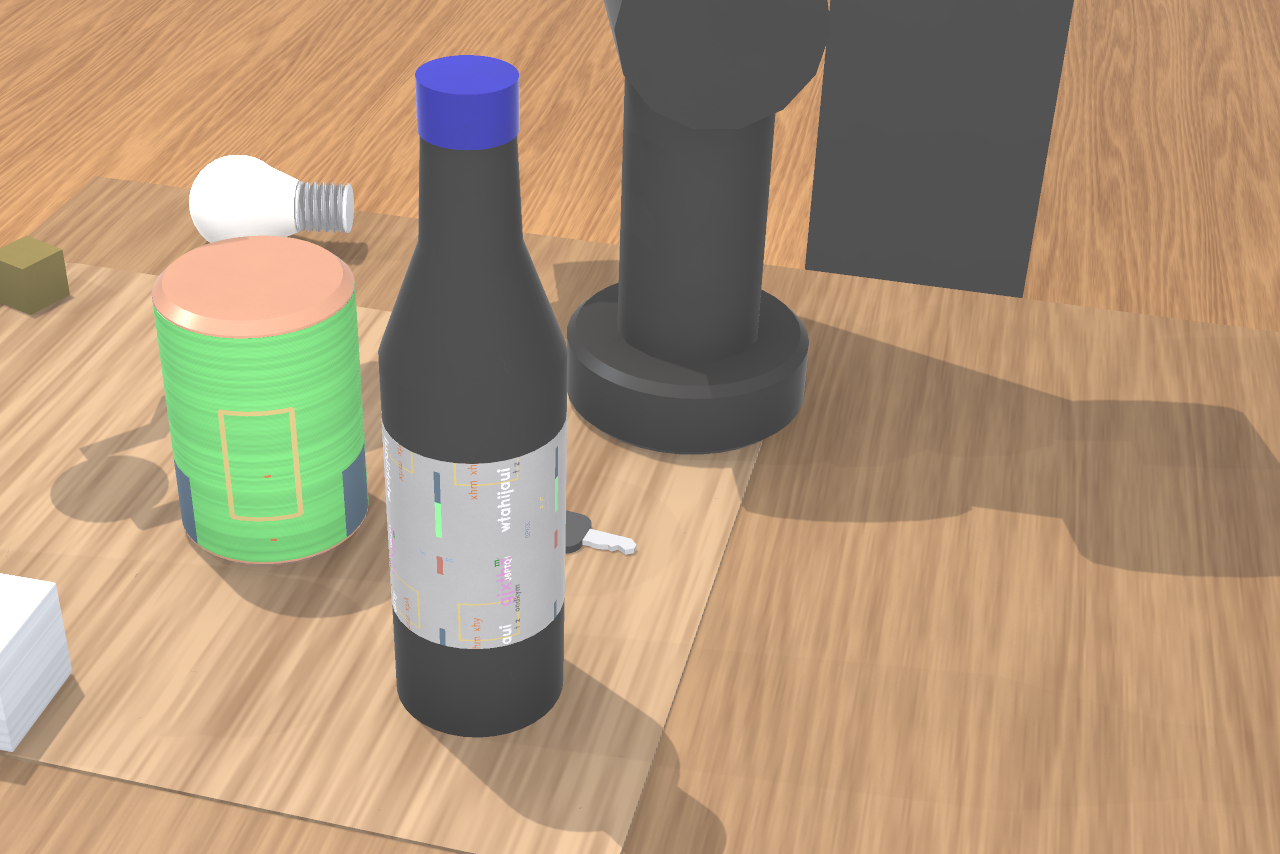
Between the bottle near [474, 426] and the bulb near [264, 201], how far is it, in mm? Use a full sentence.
A straight line from the bulb near [264, 201] to the bottle near [474, 426] would be 380 millimetres long.

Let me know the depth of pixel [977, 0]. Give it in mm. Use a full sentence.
The distance from the camera to pixel [977, 0] is 1780 millimetres.

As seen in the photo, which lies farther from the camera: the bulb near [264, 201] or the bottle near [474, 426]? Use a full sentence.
Comparing the bulb near [264, 201] with the bottle near [474, 426], the object at greater depth is the bulb.

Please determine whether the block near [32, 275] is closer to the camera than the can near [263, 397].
No

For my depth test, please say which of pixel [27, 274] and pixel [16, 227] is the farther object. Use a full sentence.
Between pixel [27, 274] and pixel [16, 227], the object deeper in the scene is pixel [16, 227].

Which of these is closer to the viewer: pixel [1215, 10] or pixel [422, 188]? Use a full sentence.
In the depth comparison of pixel [1215, 10] and pixel [422, 188], the closer one is pixel [422, 188].

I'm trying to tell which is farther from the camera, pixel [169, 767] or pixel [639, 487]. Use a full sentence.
Ranking pixel [169, 767] and pixel [639, 487] by depth, the farther comes out as pixel [639, 487].

